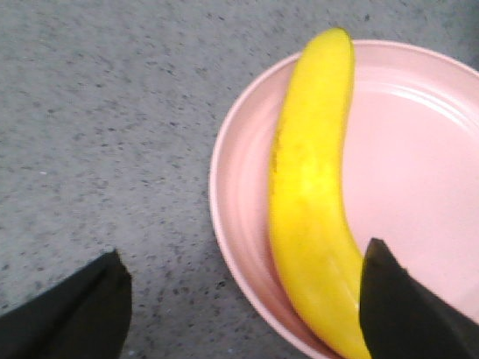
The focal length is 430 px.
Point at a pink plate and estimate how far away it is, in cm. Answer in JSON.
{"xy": [432, 165], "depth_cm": 26.3}
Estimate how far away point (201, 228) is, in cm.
24.0
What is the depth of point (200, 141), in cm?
26.3
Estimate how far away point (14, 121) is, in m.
0.259
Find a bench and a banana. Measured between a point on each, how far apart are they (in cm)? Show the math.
Bench: at (90, 130), depth ≈ 26.0 cm
Banana: at (313, 200), depth ≈ 20.6 cm
Difference in the image plane ≈ 13.3 cm
Depth difference = 26.0 - 20.6 = 5.4 cm
Distance = √(difference in the image plane² + depth difference²) = √(13.3² + 5.4²) = 14.4 cm
